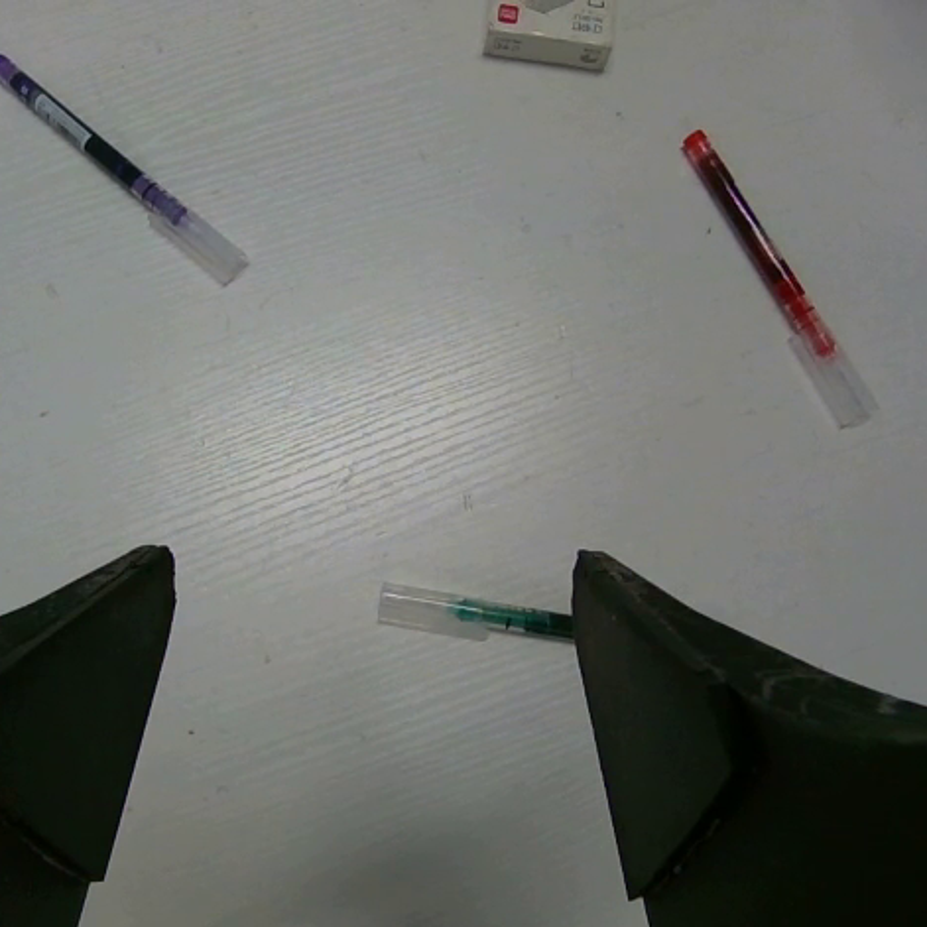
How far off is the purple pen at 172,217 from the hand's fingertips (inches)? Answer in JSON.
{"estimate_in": 9.1}
